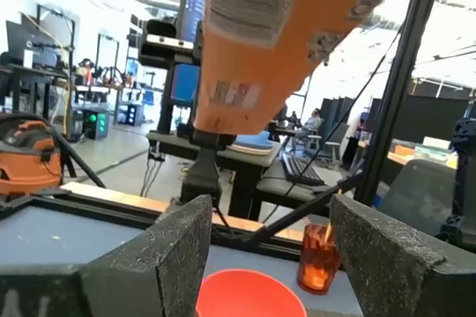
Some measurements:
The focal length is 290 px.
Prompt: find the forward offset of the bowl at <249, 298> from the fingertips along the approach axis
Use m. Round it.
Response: 0.25 meters from the fingertips.

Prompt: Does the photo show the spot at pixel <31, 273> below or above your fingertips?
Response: The spot at pixel <31, 273> appears below the fingertips in the photo.

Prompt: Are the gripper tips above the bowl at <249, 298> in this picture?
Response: Yes.

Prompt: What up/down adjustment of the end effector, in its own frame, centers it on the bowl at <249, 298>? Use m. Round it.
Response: Move the gripper 0.30 meters down.

